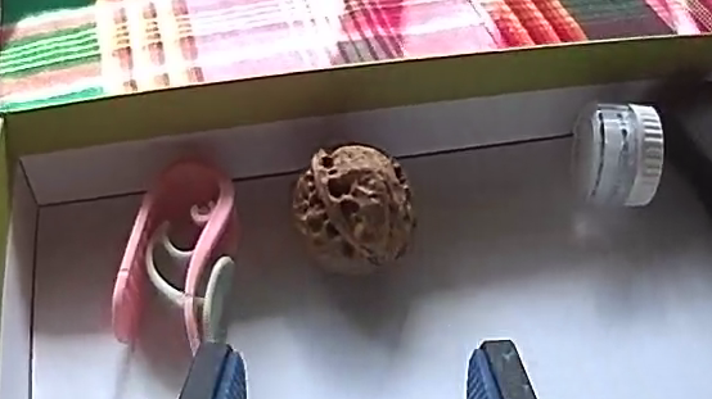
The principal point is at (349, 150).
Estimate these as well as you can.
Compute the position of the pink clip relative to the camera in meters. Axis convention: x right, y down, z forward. (-0.037, 0.008, 0.184)
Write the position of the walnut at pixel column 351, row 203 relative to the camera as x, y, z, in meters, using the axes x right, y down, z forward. (-0.001, 0.009, 0.176)
